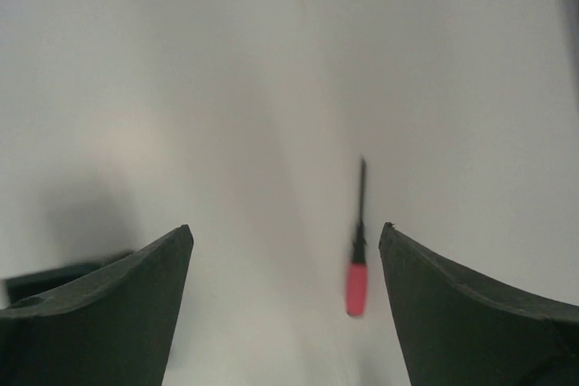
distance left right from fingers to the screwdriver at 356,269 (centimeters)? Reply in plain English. The arm's lateral step to align the jaws with the screwdriver at 356,269 is 6.9 centimeters right.
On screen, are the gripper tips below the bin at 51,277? No.
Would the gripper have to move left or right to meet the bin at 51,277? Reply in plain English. From the hand's current position, the bin at 51,277 is to the left.
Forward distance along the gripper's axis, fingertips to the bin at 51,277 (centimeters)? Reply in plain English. The remaining forward travel before the fingers are even with the bin at 51,277 is 6.2 centimeters.
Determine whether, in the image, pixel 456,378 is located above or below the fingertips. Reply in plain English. In the image, pixel 456,378 is below the fingertips.
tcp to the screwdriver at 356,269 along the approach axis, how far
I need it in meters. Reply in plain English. The axial distance from the jaws to the screwdriver at 356,269 is 0.077 meters.
